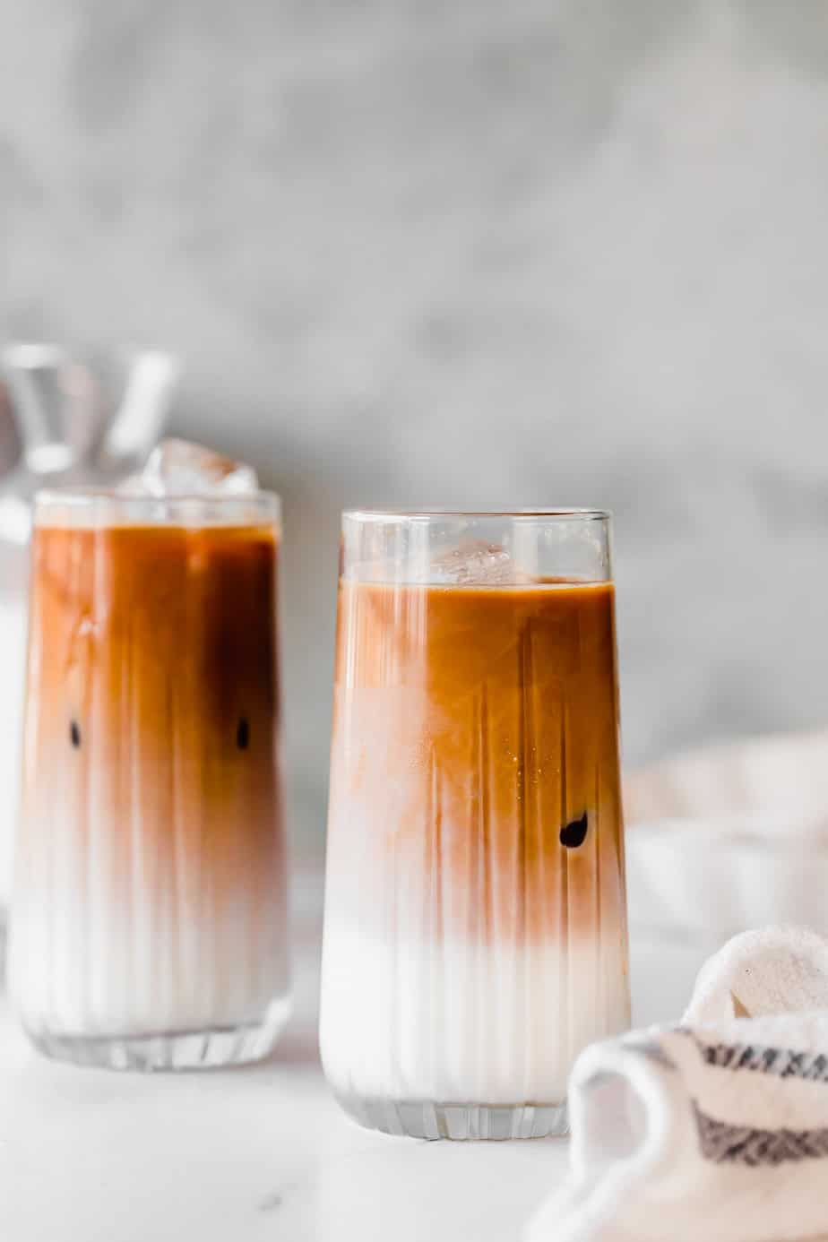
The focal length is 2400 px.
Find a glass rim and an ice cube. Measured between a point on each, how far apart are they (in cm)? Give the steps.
Glass rim: at (472, 513), depth ≈ 54.2 cm
Ice cube: at (192, 472), depth ≈ 63.9 cm
Difference across the image ≈ 7.4 cm
Depth difference = 63.9 - 54.2 = 9.7 cm
Straight-line distance = √(difference across the image² + depth difference²) = √(7.4² + 9.7²) = 12.2 cm
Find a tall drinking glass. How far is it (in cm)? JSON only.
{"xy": [474, 823], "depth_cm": 54.7}
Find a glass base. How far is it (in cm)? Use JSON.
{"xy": [170, 1045], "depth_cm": 60.8}
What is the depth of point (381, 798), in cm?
55.4
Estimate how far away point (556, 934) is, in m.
0.550
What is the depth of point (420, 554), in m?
0.550
